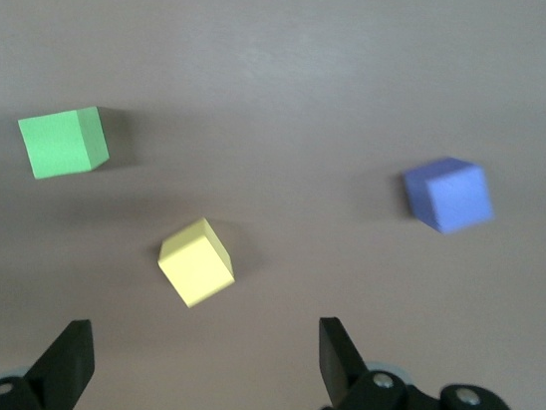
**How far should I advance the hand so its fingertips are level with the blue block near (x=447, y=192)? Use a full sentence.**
Only counting the approach direction, the blue block near (x=447, y=192) is forward of the fingertip plane by 24.8 centimeters.

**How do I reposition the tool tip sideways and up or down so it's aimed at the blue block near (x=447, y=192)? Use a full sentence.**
The horizontal and vertical correction to target the blue block near (x=447, y=192) is 24.3 centimeters to the right and 2.1 centimeters up.

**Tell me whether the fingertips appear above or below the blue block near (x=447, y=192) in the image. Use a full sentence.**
The fingertips appear below the blue block near (x=447, y=192) in the image.

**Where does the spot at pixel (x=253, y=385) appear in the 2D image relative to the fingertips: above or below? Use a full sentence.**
The spot at pixel (x=253, y=385) appears below the fingertips in the 2D image.

